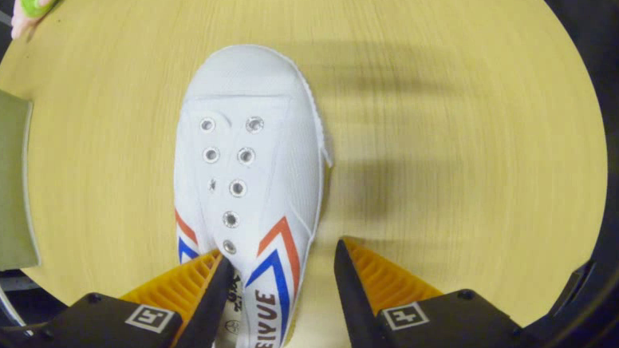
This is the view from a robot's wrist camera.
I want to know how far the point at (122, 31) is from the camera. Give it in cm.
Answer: roughly 18.8 cm
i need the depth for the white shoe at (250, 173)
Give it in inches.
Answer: roughly 4.9 in
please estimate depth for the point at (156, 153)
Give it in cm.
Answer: roughly 17.7 cm
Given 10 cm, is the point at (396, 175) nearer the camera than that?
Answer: no
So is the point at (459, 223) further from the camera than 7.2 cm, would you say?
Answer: yes
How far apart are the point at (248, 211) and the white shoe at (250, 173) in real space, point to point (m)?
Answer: roughly 0.022 m
